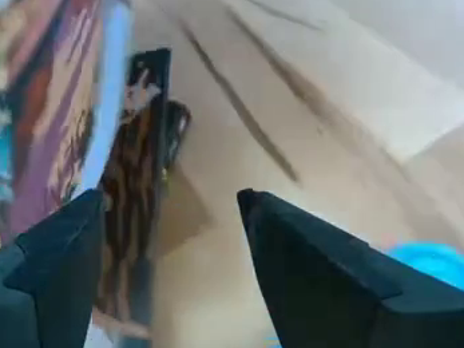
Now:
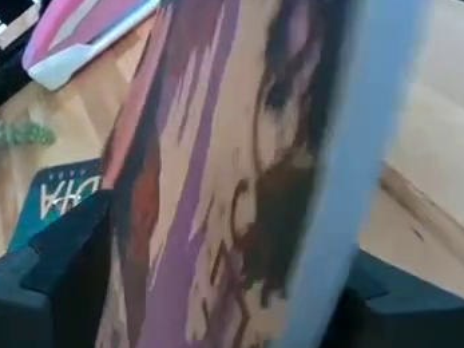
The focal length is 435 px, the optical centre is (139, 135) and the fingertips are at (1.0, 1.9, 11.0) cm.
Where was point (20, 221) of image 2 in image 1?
out of view
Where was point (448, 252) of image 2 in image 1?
[344, 143]
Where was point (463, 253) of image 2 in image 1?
[351, 144]
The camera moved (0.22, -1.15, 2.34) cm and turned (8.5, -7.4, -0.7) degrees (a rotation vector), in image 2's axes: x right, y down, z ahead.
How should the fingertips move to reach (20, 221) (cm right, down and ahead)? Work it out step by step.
Same point in image 1: out of view, so can't triangulate
Depth ~ 34.4 cm
Right of the camera = (x - centre x) * depth / focal length = (20 - 139) * 34.4 / 435 = -9.4 cm
Down from the camera = (y - centre y) * depth / focal length = (221 - 135) * 34.4 / 435 = 6.8 cm
From the fingertips = (right, down, depth) - fingertips = (-9.4, 6.8, 34.4) - (1.0, 1.9, 11.0) = (-10.4, 4.9, 23.4) cm
Between the fingers? no
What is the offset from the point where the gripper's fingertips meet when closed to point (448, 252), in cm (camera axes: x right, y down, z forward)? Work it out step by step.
Same point in image 1: (344, 143)
Lens distortion: small
With the camera's turn undone = (344, 143) rotated by (-8.5, 7.4, 0.7) degrees = (421, 214)
Disparity in y = 214 - 252 = -38 px
Pixels from centre = 214 - 135 = 79 px
Depth = (focal length * move down - pixels from centre * move ahead) / disparity = (435 * (-1.15) - 79 * 2.34) / (-38) = (-500.25 - 184.86) / (-38) = -685.11 / (-38) = 18.0 cm
Right of the camera ~ 13.0 cm
Down from the camera ~ 4.9 cm
From the fingertips = (right, down, depth) - fingertips = (13.0, 4.9, 18.0) - (1.0, 1.9, 11.0) = (12.0, 3.0, 7.0) cm
Between the fingers? no
